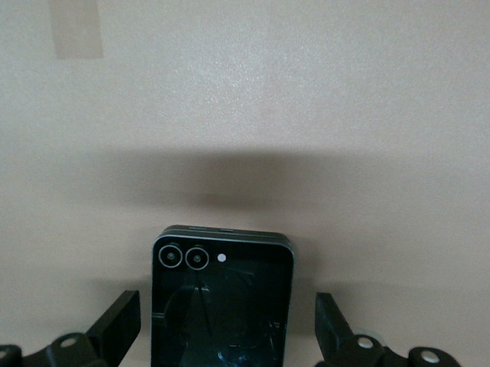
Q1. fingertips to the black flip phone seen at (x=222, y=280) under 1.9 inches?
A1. yes

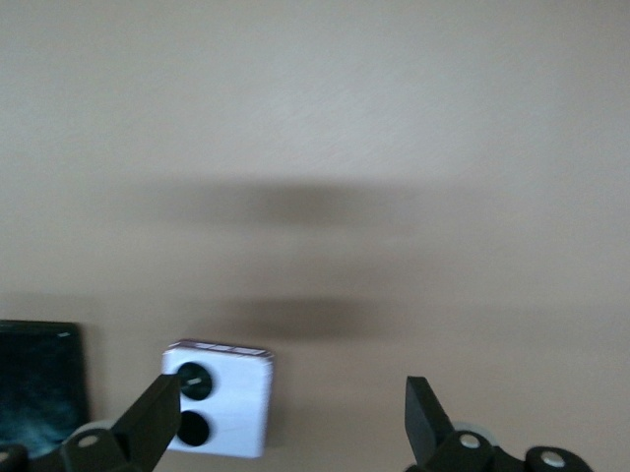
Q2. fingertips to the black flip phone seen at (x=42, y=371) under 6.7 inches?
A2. no

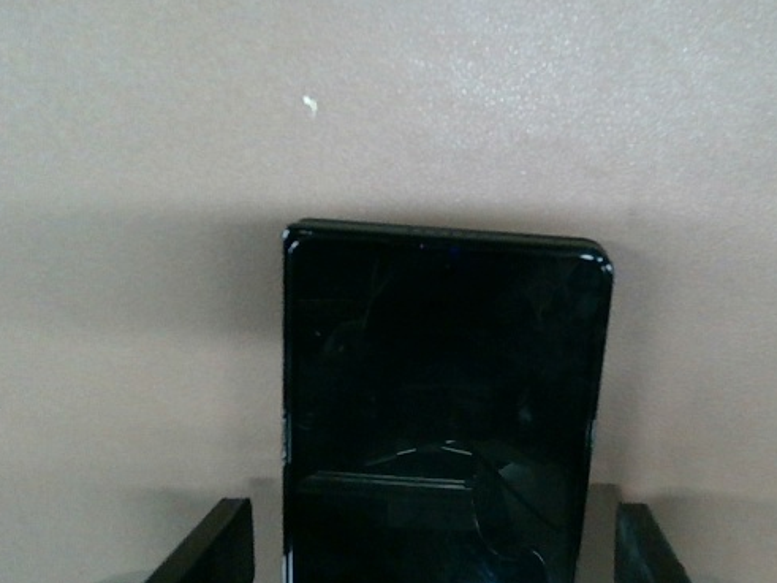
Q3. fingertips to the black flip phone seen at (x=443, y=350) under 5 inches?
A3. yes

